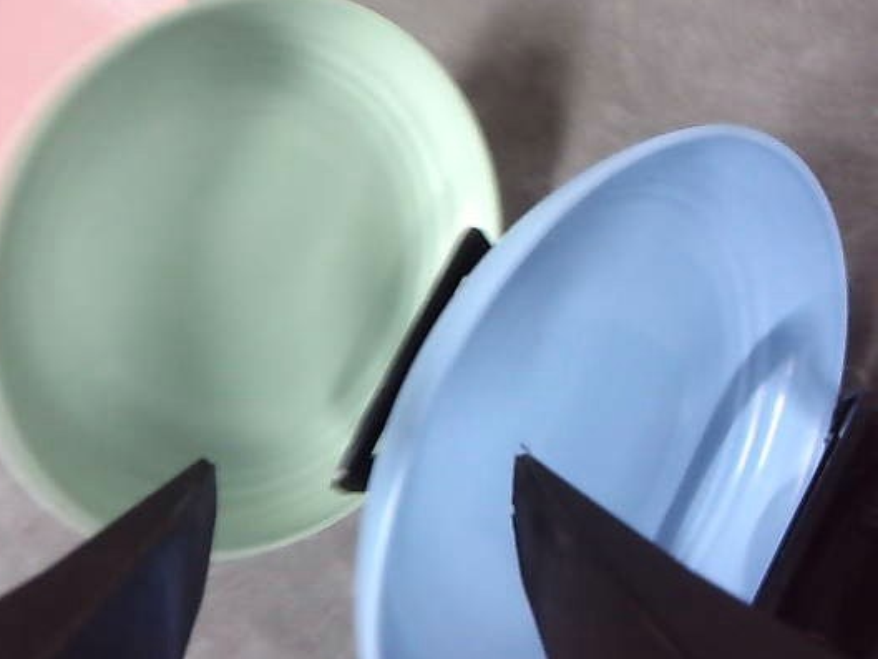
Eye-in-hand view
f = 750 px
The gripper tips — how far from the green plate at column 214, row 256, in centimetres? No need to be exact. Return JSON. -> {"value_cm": 16}
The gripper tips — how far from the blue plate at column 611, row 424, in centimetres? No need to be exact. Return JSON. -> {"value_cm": 13}
